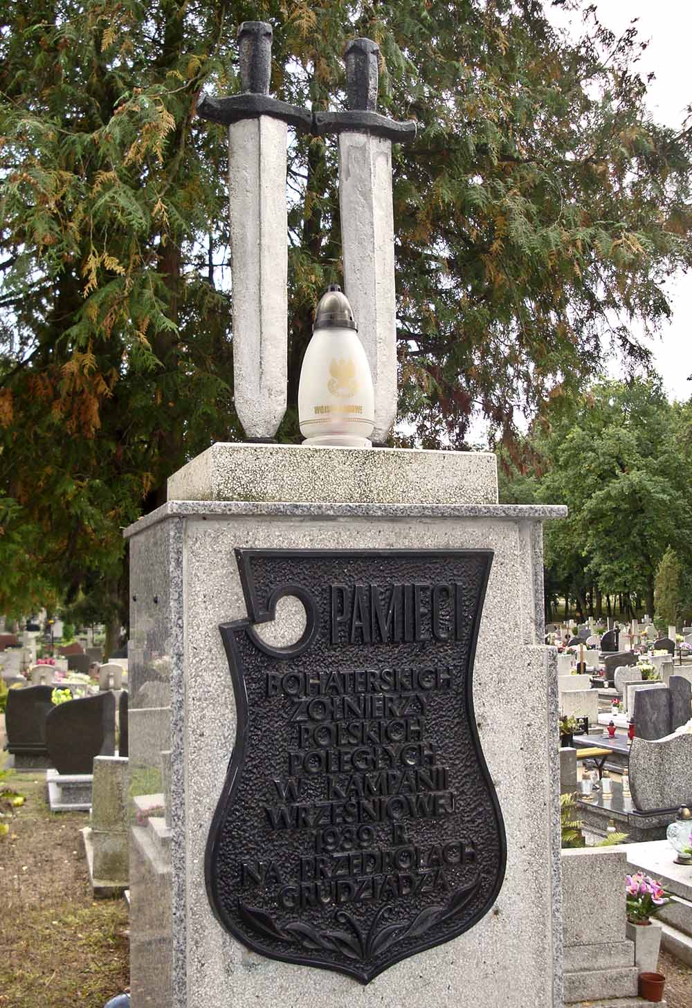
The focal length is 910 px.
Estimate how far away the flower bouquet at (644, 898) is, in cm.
515.6
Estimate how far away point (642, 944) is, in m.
4.879
